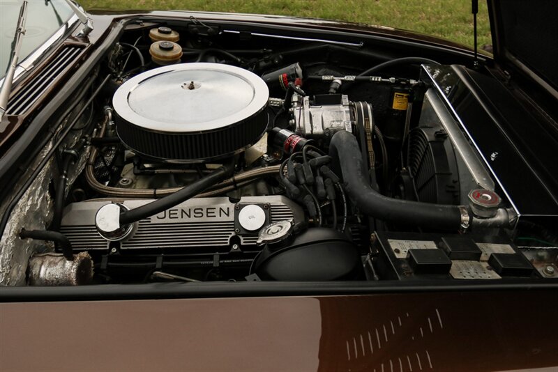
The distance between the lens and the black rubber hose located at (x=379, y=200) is 4.6 feet.
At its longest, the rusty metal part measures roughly 0.4 feet.
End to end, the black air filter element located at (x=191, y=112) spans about 1.1 feet.
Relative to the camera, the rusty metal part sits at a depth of 4.4 feet.
